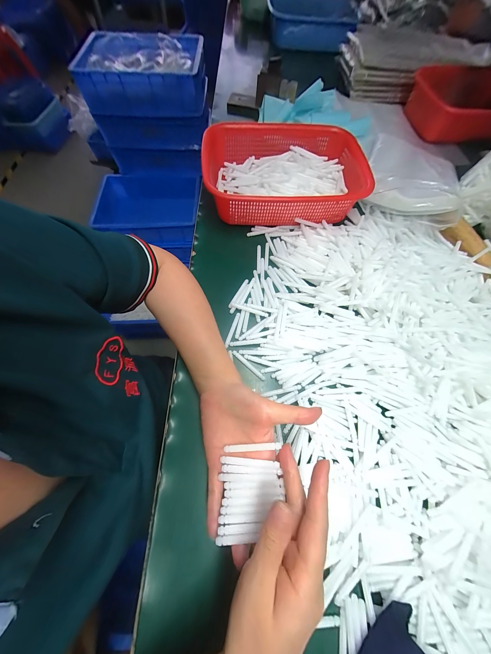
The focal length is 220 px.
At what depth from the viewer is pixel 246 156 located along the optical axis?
0.453 m

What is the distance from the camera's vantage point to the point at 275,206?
0.361 m

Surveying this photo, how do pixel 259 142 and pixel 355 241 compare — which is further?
pixel 259 142

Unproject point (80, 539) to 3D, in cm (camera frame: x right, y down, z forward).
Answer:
(-13.5, 17.4, 17.9)

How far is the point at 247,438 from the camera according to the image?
0.221 meters

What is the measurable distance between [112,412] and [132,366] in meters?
0.052

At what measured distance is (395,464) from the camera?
0.256 m

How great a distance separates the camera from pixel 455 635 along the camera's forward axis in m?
0.207

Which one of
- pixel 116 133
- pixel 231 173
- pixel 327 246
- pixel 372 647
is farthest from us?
pixel 116 133

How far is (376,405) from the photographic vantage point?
0.286 metres

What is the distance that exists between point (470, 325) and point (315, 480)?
0.332 meters

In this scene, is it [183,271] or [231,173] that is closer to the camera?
[183,271]

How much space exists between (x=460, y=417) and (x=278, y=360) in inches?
9.38

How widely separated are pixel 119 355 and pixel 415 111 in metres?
0.879

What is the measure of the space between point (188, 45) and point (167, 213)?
0.543 m

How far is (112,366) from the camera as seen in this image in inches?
8.69

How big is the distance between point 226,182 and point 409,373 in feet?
1.514

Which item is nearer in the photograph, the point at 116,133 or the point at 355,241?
the point at 355,241

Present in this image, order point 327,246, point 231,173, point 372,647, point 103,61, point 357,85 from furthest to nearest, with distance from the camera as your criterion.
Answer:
point 103,61, point 357,85, point 231,173, point 327,246, point 372,647

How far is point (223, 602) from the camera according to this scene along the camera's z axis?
216mm

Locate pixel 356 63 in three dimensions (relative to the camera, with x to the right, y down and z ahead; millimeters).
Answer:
(264, -626, 518)

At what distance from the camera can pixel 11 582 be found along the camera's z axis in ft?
0.387

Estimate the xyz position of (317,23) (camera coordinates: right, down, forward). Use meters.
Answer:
(0.196, -0.823, 0.590)
